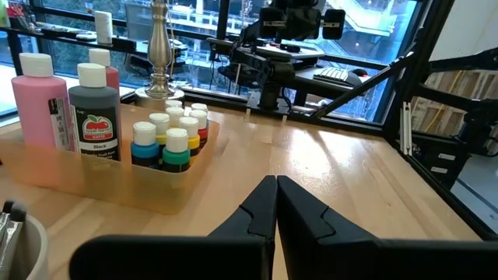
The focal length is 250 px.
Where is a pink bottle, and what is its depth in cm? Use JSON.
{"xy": [35, 101], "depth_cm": 28.2}
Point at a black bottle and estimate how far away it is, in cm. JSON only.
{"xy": [92, 113], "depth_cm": 28.3}
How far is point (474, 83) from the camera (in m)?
3.120
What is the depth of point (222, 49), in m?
1.233
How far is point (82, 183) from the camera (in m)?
0.313
